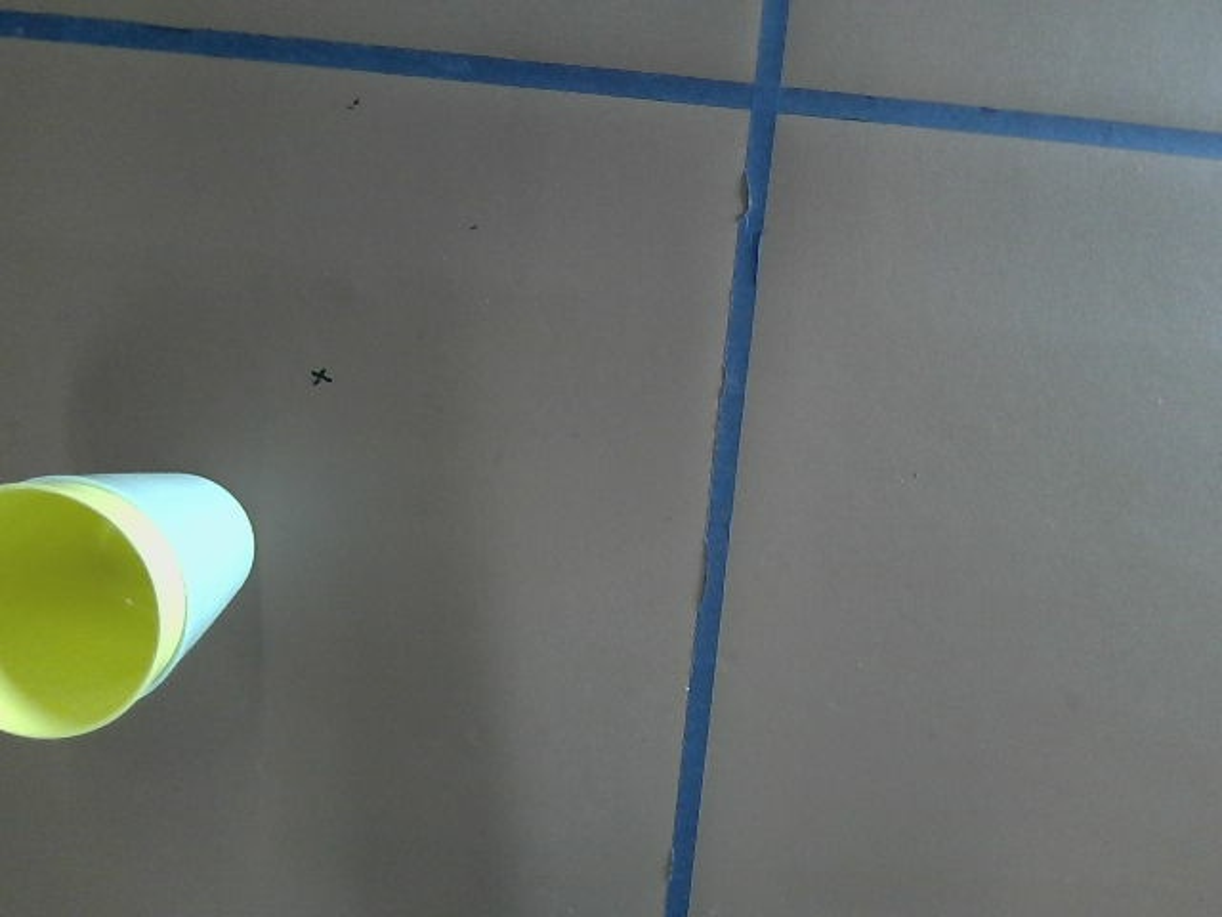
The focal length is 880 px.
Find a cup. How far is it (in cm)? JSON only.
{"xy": [121, 564], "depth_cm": 34.6}
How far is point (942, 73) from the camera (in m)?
0.345
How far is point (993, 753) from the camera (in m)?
0.378
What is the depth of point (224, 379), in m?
0.351
